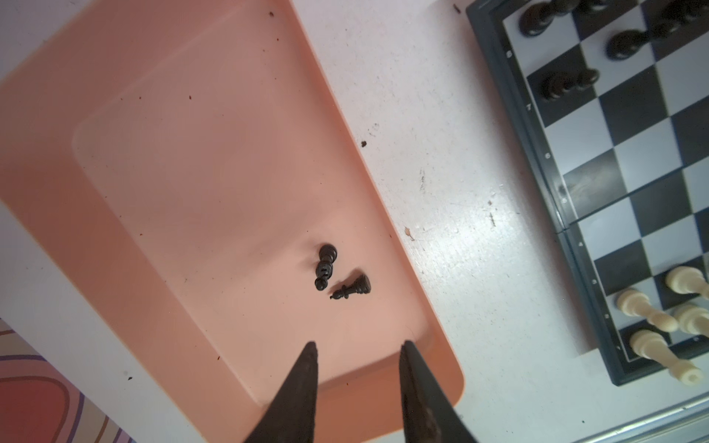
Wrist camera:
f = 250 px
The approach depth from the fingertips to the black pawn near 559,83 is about 2.9 in.
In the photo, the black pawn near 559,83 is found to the right of the gripper.
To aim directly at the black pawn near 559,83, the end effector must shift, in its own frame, up.
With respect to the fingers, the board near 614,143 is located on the right.
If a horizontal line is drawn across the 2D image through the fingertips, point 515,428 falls below it.
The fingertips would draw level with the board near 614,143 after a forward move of 2.8 in.
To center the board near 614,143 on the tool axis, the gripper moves 5.5 in to the right and 2.4 in up.
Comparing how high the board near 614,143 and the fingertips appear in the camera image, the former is higher.
